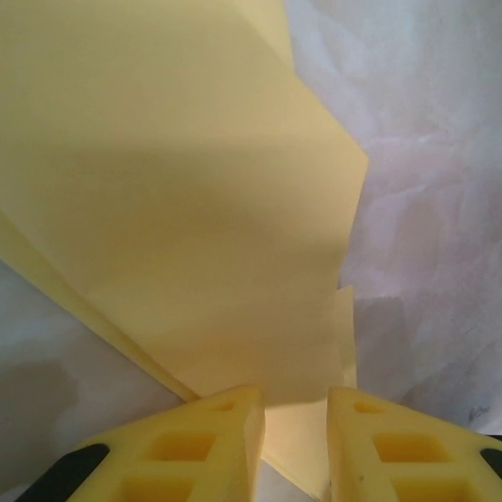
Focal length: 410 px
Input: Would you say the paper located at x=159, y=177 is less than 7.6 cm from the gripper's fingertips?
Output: Yes
